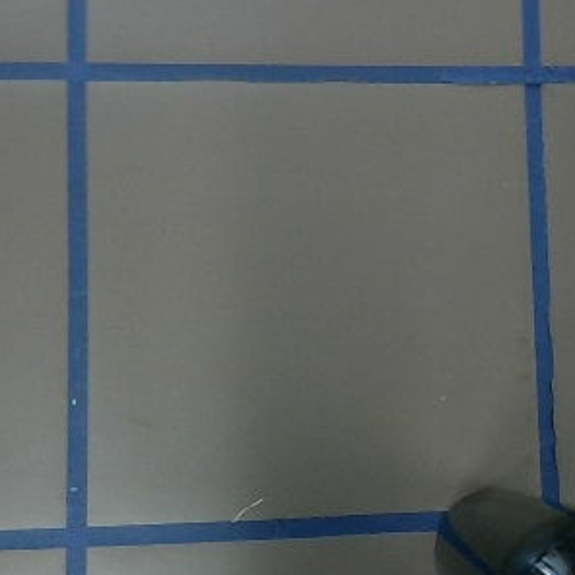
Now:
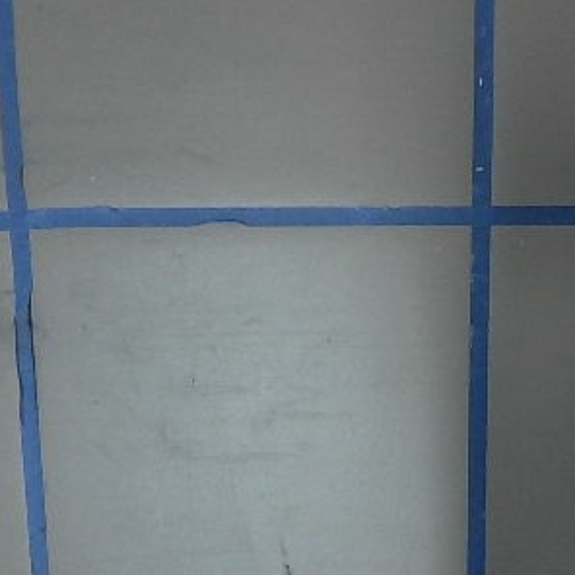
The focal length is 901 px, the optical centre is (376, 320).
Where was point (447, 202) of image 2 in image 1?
[40, 525]
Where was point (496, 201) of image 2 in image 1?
[91, 521]
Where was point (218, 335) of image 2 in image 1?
out of view
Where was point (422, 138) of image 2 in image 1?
[13, 459]
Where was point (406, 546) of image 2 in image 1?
out of view
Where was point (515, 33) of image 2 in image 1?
[109, 355]
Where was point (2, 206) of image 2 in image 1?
out of view
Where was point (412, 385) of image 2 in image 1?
out of view
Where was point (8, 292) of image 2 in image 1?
out of view
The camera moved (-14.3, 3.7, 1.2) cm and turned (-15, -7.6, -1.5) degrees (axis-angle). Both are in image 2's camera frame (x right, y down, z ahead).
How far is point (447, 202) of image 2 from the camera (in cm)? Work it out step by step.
In image 1: (40, 525)
Lens distortion: small
With the camera's turn undone = (40, 525) rotated by (15, 7.6, 1.5) degrees = (175, 275)
Shift in x = 175 - 447 = -272 px
Pixels from centre = 175 - 376 = -201 px
Depth = (focal length · move right - pixels from centre · move ahead) / shift = (901 · (-14.3) - (-201) · 1.2) / (-272) = (-12884.3 - (-241.2)) / (-272) = -12643.1 / (-272) = 46.5 cm
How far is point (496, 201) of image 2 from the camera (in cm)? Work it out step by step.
In image 1: (91, 521)
Lens distortion: small
With the camera's turn undone = (91, 521) rotated by (15, 7.6, 1.5) degrees = (221, 273)
Shift in x = 221 - 496 = -275 px
Pixels from centre = 221 - 376 = -155 px
Depth = (focal length · move right - pixels from centre · move ahead) / shift = (901 · (-14.3) - (-155) · 1.2) / (-275) = (-12884.3 - (-186)) / (-275) = -12698.3 / (-275) = 46.2 cm
